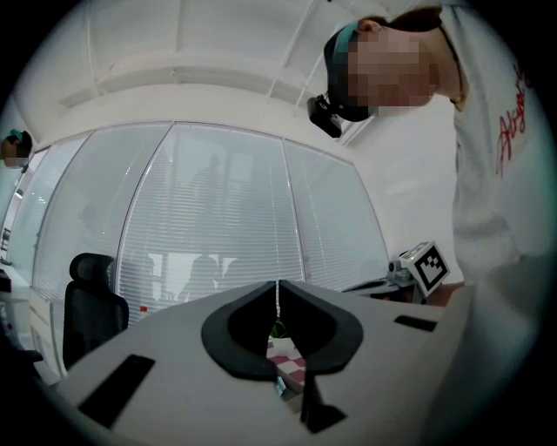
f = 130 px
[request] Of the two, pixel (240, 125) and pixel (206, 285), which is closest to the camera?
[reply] pixel (206, 285)
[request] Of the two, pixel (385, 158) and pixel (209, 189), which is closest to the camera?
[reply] pixel (209, 189)
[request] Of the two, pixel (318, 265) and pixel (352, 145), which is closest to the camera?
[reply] pixel (318, 265)
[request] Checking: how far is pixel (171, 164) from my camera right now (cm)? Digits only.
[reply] 73.4
